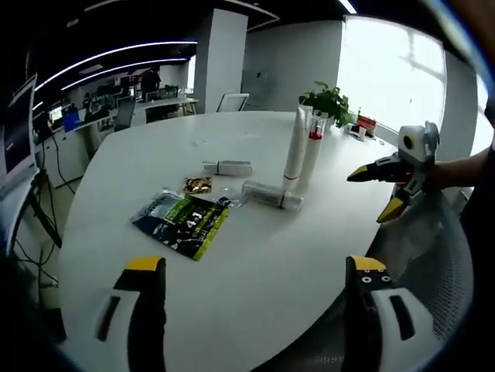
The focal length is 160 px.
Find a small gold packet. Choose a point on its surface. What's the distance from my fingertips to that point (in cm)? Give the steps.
Where the fingertips would meet: pixel (247, 249), depth ≈ 12.4 cm
Small gold packet: pixel (197, 184), depth ≈ 35.5 cm
Ahead = object depth − fingertip depth = 35.5 − 12.4 = 23.1 cm
Right of the fingertips ≈ -11.7 cm
Down from the fingertips ≈ -5.3 cm
Straight-line distance = √(ahead² + right² + down²) = √(23.1² + (-11.7)² + (-5.3)²) = 26.4 cm
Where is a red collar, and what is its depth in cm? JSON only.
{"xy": [315, 136], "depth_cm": 32.4}
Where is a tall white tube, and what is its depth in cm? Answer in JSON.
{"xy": [295, 150], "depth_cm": 31.0}
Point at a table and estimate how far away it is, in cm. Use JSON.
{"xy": [232, 263], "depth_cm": 21.1}
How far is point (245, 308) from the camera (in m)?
0.16
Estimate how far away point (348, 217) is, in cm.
30.6
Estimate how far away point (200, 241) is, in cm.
23.5
